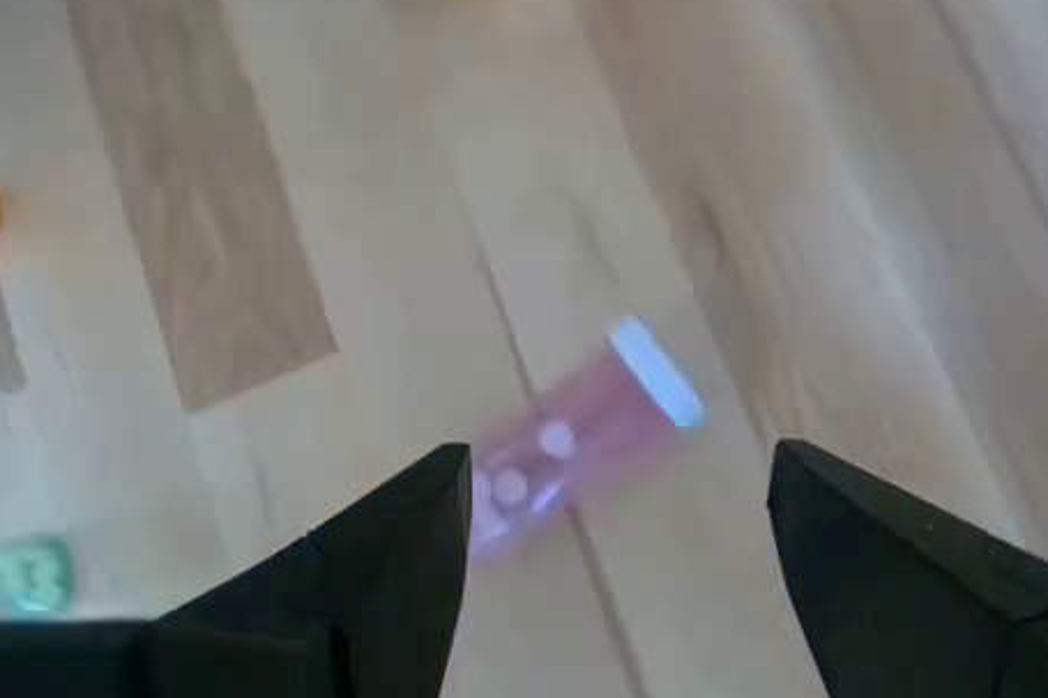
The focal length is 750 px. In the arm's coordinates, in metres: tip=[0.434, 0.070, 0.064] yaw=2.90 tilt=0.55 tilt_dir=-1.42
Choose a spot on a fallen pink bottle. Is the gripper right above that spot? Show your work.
Fallen pink bottle: pixel (570, 441)
Spot straight below the gripper: (667, 466)
Gap right in the image ~ -0.022 m
Gap up in the image ~ 0.006 m
Image right, in the arm's axes = (cos(yaw), sin(yaw)) = (cos(2.90), sin(2.90)) = (-0.971, 0.239)
Image up, in the arm's axes = (-sin(yaw), cos(yaw)) = (-0.239, -0.971)
Move = gap right * image right + gap up * image up = -0.022 * (-0.971, 0.239) + 0.006 * (-0.239, -0.971) = (0.020, -0.011) m
Goal = tip + move = (0.434, 0.070) + (0.020, -0.011) = (0.454, 0.059) m
Length of the move = sqrt(0.020**2 + (-0.011)**2) = 0.023 m
Lined up (within 0.02 m)? 0.023 >= 0.02, so no
